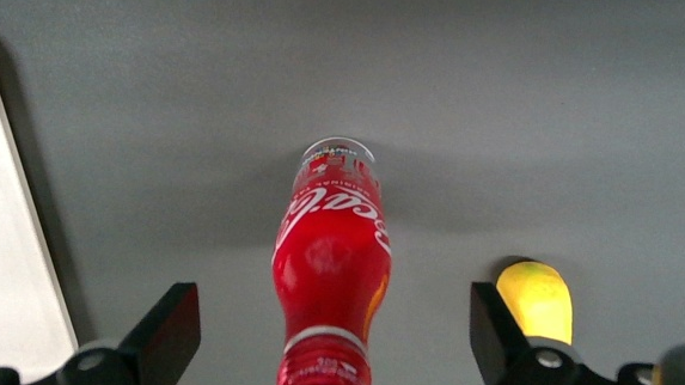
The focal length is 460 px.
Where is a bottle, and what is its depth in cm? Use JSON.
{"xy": [332, 243], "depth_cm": 17.5}
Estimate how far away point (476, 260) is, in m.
0.32
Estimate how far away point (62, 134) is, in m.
0.29
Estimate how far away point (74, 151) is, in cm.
29.2
